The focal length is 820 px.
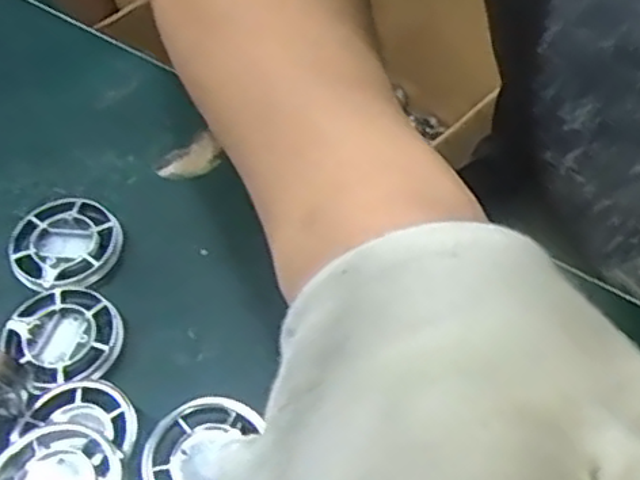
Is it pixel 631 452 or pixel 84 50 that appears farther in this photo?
pixel 84 50

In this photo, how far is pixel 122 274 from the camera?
298 millimetres

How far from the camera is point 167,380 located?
272 mm

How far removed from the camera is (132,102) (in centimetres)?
35.7

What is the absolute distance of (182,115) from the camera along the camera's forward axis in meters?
0.34

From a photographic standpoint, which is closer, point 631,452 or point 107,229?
point 631,452

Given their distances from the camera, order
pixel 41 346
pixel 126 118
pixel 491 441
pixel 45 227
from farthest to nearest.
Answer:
pixel 126 118
pixel 45 227
pixel 41 346
pixel 491 441

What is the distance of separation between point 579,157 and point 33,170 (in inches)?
8.54

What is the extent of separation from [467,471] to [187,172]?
22.5 cm

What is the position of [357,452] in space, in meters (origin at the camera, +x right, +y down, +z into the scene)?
(0.006, 0.036, 0.138)

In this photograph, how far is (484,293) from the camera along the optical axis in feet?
0.51

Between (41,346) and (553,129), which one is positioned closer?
(41,346)

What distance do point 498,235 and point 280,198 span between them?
170 millimetres

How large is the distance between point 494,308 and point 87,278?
18.1 centimetres

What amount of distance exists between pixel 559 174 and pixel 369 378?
0.675ft

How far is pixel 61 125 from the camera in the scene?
0.35m

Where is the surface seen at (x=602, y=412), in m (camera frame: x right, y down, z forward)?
(0.050, 0.030, 0.142)

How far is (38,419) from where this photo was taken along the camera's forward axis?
25.7 cm

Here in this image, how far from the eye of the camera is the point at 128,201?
32.1 centimetres

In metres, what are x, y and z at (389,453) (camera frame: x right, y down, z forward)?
(0.011, 0.035, 0.133)

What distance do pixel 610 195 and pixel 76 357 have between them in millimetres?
208

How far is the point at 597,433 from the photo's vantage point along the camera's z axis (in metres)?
0.14

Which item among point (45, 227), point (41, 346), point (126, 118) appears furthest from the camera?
point (126, 118)
